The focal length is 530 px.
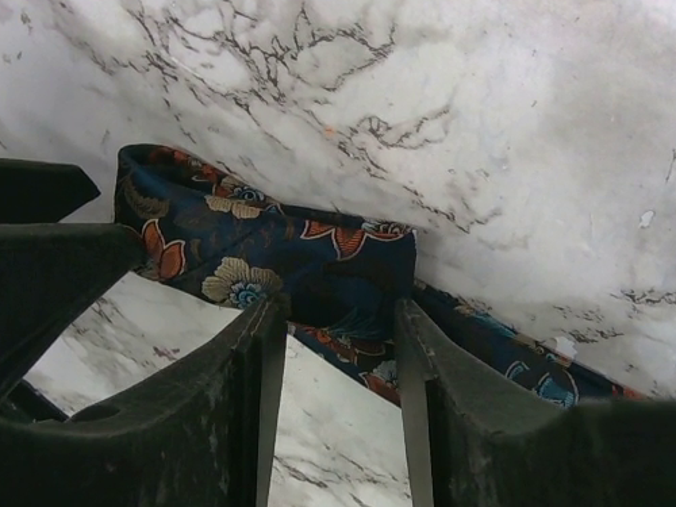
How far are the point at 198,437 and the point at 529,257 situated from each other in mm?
108

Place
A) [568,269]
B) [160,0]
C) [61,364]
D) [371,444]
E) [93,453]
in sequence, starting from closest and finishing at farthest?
1. [93,453]
2. [568,269]
3. [160,0]
4. [371,444]
5. [61,364]

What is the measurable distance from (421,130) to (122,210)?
0.091m

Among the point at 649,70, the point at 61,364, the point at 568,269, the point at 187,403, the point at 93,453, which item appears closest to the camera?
the point at 93,453

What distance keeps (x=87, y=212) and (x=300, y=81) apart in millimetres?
110

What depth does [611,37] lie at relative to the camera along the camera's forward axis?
12.4 cm

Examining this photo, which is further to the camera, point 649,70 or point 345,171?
point 345,171

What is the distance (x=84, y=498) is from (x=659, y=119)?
0.138 metres

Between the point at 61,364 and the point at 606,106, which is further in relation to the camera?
the point at 61,364

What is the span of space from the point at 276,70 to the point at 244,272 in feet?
0.210

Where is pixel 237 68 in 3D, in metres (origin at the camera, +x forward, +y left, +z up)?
(0.168, 0.032, 0.059)

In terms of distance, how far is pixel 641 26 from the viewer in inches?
4.75

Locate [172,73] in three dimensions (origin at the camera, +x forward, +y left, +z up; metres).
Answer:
(0.179, 0.056, 0.061)

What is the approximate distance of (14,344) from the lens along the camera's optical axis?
143mm

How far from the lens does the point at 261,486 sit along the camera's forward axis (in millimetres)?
116

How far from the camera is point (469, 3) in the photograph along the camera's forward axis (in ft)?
0.442

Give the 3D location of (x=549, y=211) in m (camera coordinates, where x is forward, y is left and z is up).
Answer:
(0.142, -0.058, 0.011)

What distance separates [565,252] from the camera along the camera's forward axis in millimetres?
144

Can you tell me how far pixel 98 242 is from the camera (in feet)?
0.484

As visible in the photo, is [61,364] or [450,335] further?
[61,364]

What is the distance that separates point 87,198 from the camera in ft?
0.649

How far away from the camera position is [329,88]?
0.158 metres

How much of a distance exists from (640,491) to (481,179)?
4.92 inches
